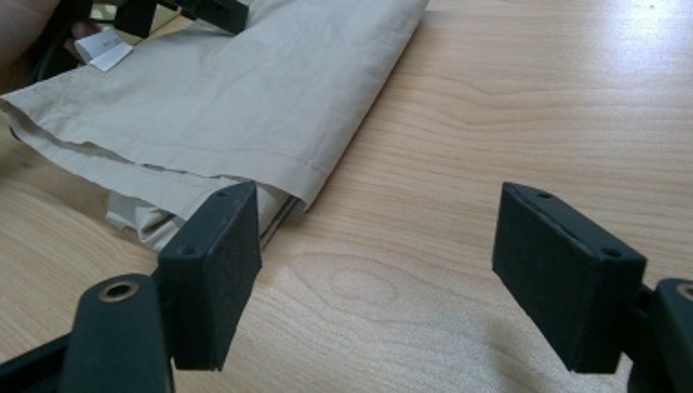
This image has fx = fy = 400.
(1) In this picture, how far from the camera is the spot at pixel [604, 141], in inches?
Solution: 6.3
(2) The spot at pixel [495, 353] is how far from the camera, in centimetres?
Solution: 11.6
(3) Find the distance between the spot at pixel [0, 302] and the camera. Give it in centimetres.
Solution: 17.5
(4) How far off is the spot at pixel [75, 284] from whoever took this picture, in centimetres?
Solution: 17.2
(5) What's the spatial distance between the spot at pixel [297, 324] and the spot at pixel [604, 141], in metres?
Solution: 0.141
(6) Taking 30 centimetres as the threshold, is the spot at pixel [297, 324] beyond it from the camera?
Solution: Nope
